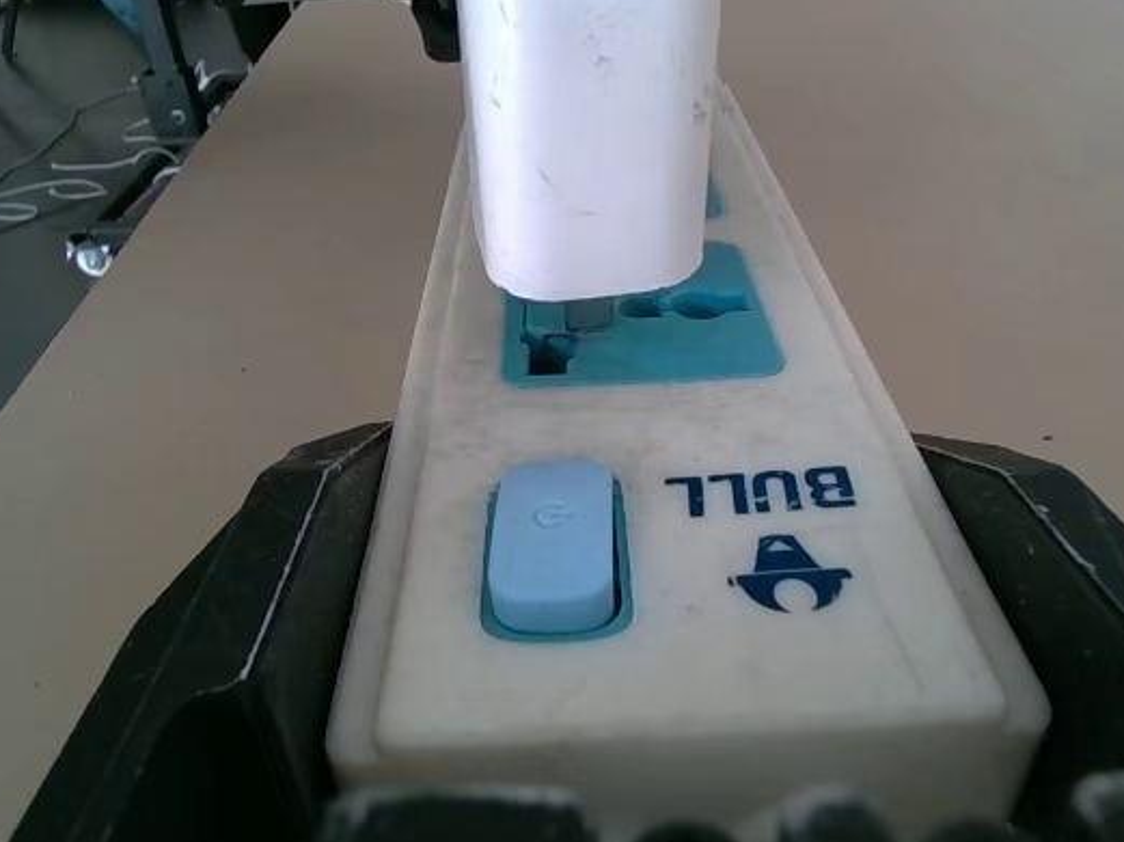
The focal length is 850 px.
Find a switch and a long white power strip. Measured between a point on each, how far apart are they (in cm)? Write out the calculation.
Switch: at (551, 566), depth ≈ 7.1 cm
Long white power strip: at (762, 685), depth ≈ 6.5 cm
Gap in the image plane ≈ 1.8 cm
Depth gap = 7.1 - 6.5 = 0.6 cm
Distance = √(gap in the image plane² + depth gap²) = √(1.8² + 0.6²) = 1.9 cm
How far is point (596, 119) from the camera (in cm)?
7.7
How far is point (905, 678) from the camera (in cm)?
6.4
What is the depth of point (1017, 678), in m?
0.065
